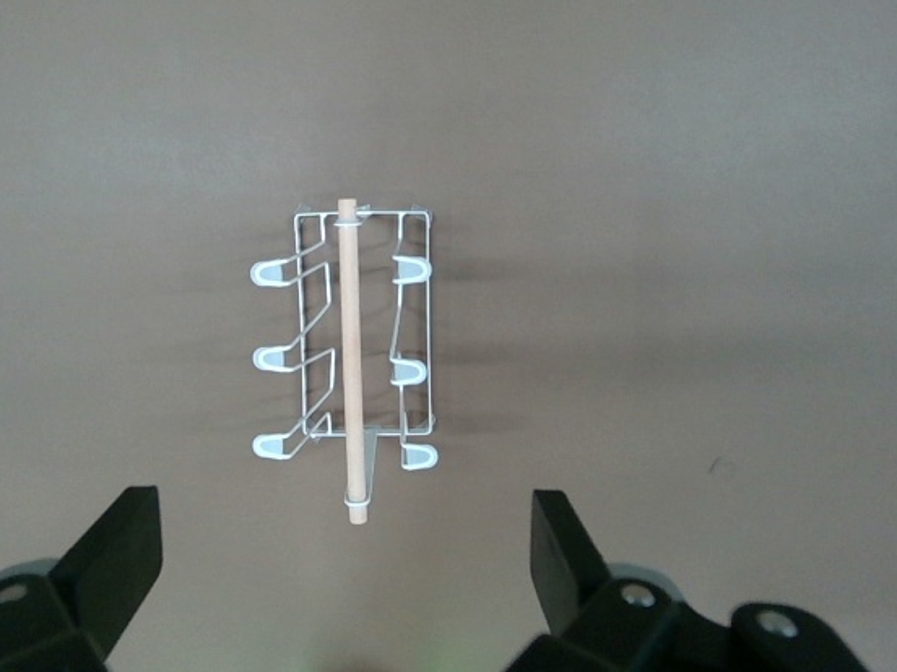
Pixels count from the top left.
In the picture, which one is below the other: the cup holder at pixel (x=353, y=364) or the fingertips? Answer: The fingertips
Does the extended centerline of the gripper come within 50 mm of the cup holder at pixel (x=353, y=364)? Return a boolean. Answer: True
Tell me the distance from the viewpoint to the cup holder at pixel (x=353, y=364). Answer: About 468 mm
